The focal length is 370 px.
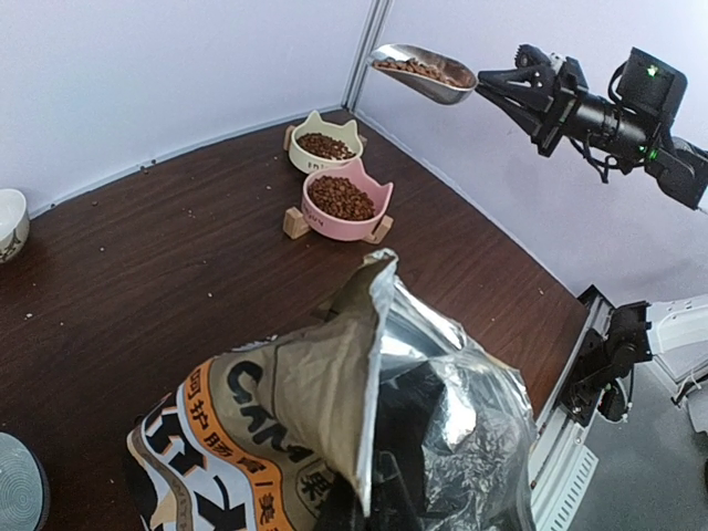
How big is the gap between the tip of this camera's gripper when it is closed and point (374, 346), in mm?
35

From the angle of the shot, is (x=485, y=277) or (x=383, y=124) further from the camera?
(x=383, y=124)

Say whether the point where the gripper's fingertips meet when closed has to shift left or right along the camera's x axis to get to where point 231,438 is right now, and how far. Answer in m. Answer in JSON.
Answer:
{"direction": "left", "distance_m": 0.043}

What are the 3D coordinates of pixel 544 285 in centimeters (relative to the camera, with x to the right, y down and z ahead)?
(33.4, 1.8, 63.2)

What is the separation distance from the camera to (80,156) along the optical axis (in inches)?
17.82

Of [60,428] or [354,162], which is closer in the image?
[60,428]

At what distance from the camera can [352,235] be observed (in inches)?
20.75

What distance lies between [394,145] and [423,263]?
0.334m

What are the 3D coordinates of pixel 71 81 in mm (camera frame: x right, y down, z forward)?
(-412, -275, 362)

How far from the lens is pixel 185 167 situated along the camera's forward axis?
0.563 m

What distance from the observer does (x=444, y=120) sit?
0.737m

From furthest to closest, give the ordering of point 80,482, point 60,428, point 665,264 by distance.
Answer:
point 665,264
point 60,428
point 80,482

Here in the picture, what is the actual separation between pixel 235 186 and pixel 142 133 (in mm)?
198

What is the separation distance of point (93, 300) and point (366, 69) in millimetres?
746

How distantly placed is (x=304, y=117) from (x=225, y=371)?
2.460 ft

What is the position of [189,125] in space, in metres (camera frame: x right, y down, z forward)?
(-0.316, -0.273, 0.588)

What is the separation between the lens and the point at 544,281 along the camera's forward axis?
2.100ft

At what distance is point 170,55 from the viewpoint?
46.2 cm

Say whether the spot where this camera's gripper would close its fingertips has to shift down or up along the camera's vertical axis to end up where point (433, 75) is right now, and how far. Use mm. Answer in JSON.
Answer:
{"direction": "up", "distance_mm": 250}

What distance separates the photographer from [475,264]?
1.997 ft

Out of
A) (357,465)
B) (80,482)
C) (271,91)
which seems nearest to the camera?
(357,465)

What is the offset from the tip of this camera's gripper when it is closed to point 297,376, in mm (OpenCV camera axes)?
(-19, -26, 4)

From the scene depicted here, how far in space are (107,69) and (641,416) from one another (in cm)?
103.1

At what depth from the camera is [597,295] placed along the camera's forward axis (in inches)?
25.98

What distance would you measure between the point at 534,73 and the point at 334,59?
1.796 ft

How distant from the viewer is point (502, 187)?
0.719m

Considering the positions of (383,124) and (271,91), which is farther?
(383,124)
